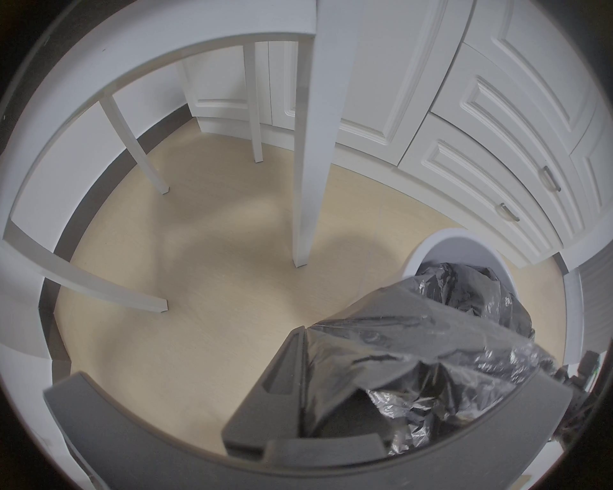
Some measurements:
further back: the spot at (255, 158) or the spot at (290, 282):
spot at (255, 158)
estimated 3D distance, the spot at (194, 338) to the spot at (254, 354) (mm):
133
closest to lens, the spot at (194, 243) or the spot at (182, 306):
spot at (182, 306)
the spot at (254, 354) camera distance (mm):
276
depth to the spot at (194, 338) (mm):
273
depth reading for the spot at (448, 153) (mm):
301
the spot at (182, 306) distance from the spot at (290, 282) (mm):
249
